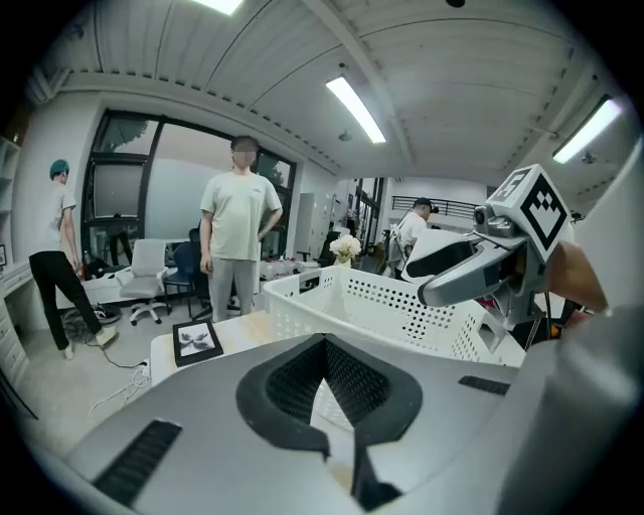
what depth is the basket at (372, 308) at
(Unit: m) Reply in plain English.
It's 0.37 meters away.
Taking depth into account, what's the distance between the spot at pixel (228, 143) and the basket at (372, 308) in m? Reply in plain English.
Around 3.15 meters.
In terms of distance from the camera, does the spot at pixel (218, 187) exceed the spot at pixel (260, 193)? Write 1 for yes and 0 for no.
0
i need the depth for the spot at pixel (289, 161)
(Unit: m) Reply in plain English.
It's about 2.91 meters away.
I'd like to know which is nearer the camera: the spot at pixel (228, 143) or the spot at pixel (330, 204). Reply in plain English.
The spot at pixel (228, 143) sits closer.
Camera-to-spot at pixel (300, 200) range in m? Reply in plain English.
Somewhere near 2.96 meters.
What's the camera depth reading for the spot at pixel (270, 251) in m? Reply in plain English.
Estimated at 3.23 meters.
